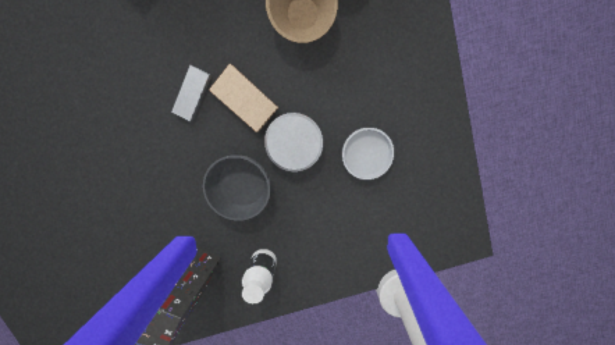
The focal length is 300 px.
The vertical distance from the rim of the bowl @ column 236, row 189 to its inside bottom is 3.5 cm.
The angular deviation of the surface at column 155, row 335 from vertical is 90 degrees.
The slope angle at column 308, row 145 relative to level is 0 degrees.
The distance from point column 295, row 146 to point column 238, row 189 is 12.1 cm.
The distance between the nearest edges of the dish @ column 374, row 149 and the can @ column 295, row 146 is 3.2 cm.
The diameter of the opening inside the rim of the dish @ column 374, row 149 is 7.3 cm.
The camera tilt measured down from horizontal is 80 degrees.
